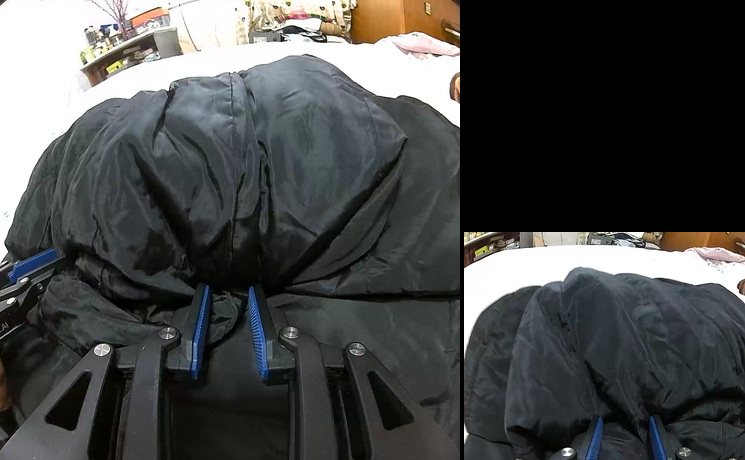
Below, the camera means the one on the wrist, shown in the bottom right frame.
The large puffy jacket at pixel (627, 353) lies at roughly 11.8 cm from the camera.
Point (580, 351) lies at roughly 12.2 cm from the camera.
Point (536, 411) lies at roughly 8.9 cm from the camera.
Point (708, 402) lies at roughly 10.9 cm from the camera.
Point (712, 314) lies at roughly 14.6 cm from the camera.
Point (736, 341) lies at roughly 13.0 cm from the camera.
